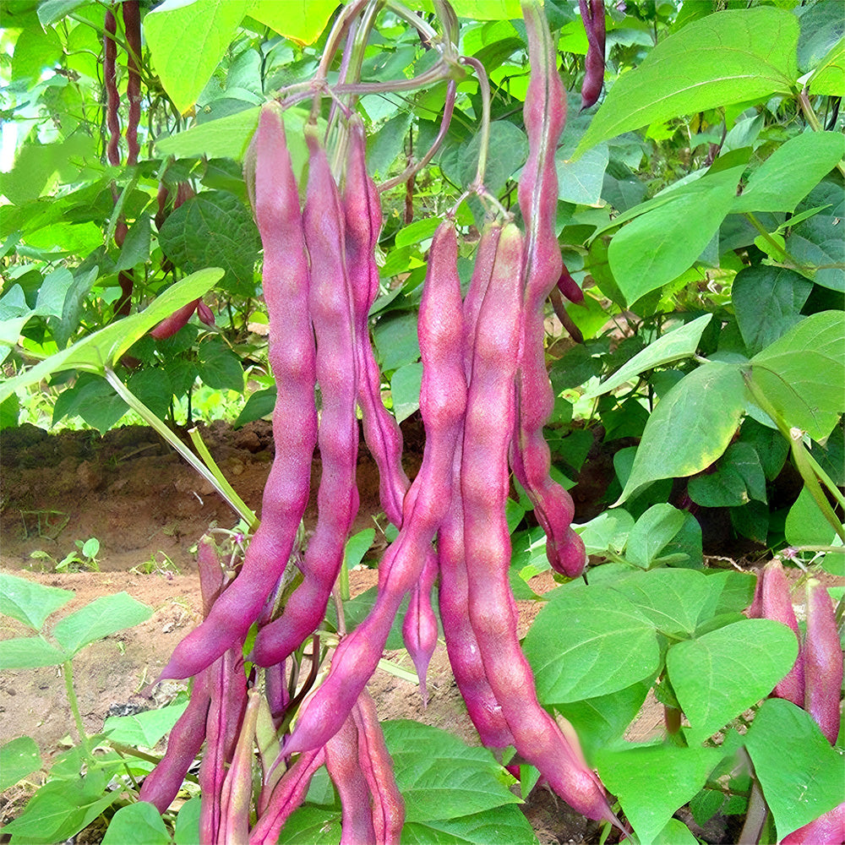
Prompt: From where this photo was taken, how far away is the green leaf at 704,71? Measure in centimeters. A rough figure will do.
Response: 42 cm

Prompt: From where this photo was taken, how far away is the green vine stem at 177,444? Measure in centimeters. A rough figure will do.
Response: 41 cm

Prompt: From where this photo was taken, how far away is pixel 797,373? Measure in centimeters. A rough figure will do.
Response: 44 cm

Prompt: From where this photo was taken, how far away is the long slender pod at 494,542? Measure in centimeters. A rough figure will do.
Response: 37 cm

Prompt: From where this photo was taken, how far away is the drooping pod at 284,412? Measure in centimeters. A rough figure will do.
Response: 37 cm

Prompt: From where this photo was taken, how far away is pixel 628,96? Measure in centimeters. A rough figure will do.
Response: 42 cm

